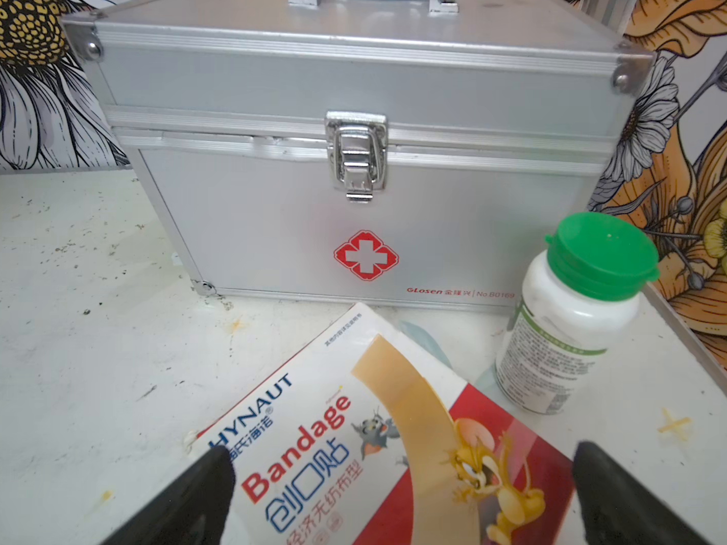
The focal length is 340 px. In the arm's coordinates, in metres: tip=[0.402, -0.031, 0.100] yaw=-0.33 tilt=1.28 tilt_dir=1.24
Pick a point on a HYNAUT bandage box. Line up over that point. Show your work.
HYNAUT bandage box: at (371, 446)
Going straight down, the gripper lands at: (401, 511)
Gap right in the image ≈ -0.013 m
Gap up in the image ≈ 0.021 m
Image right, in the arm's axes = (cos(yaw), sin(yaw)) = (cos(-0.33), sin(-0.33)) = (0.946, -0.324)
Image up, in the arm's axes = (-sin(yaw), cos(yaw)) = (0.324, 0.946)
Move = gap right × image right + gap up × image up = -0.013 × (0.946, -0.324) + 0.021 × (0.324, 0.946) = (-0.005, 0.024) m
New position = tip + move = (0.402, -0.031) + (-0.005, 0.024) = (0.397, -0.007) m
Distance to move = √((-0.005)² + 0.024²) = 0.025 m
Lined up to begin with (within 0.02 m)? 0.025 ≥ 0.02, so no
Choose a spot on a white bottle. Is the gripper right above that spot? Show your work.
White bottle: at (567, 325)
Going straight down, the gripper lands at: (401, 511)
Gap right in the image ≈ 0.072 m
Gap up in the image ≈ 0.058 m
Image right, in the arm's axes = (cos(yaw), sin(yaw)) = (cos(-0.33), sin(-0.33)) = (0.946, -0.324)
Image up, in the arm's axes = (-sin(yaw), cos(yaw)) = (0.324, 0.946)
Move = gap right × image right + gap up × image up = 0.072 × (0.946, -0.324) + 0.058 × (0.324, 0.946) = (0.087, 0.032) m
New position = tip + move = (0.402, -0.031) + (0.087, 0.032) = (0.489, 0.001) m
Distance to move = √(0.087² + 0.032²) = 0.093 m
Lined up (within 0.02 m)? 0.093 ≥ 0.02, so no
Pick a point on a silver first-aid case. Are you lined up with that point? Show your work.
Silver first-aid case: at (361, 155)
Going straight down, the gripper lands at: (401, 511)
Gap right in the image ≈ -0.023 m
Gap up in the image ≈ 0.121 m
Image right, in the arm's axes = (cos(yaw), sin(yaw)) = (cos(-0.33), sin(-0.33)) = (0.946, -0.324)
Image up, in the arm's axes = (-sin(yaw), cos(yaw)) = (0.324, 0.946)
Move = gap right × image right + gap up × image up = -0.023 × (0.946, -0.324) + 0.121 × (0.324, 0.946) = (0.017, 0.122) m
New position = tip + move = (0.402, -0.031) + (0.017, 0.122) = (0.419, 0.091) m
Distance to move = √(0.017² + 0.122²) = 0.123 m
Lined up (within 0.02 m)? 0.123 ≥ 0.02, so no
